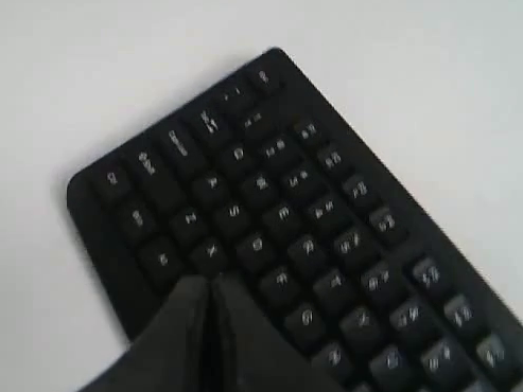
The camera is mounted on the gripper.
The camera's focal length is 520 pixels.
Is the keyboard at 253,182 left or right of the gripper, and by how much?
Around 2.5 cm right.

What advance is still needed to bring the fingertips level with the keyboard at 253,182?
Estimated 13.6 cm.

